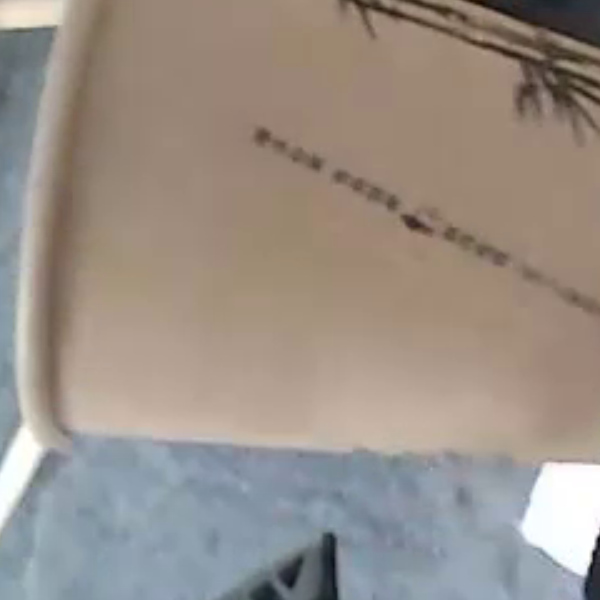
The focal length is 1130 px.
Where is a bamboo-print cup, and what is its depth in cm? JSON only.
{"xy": [351, 211], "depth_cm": 13.1}
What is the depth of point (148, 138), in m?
0.125
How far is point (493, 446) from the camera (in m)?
0.152
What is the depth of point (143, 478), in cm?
21.4
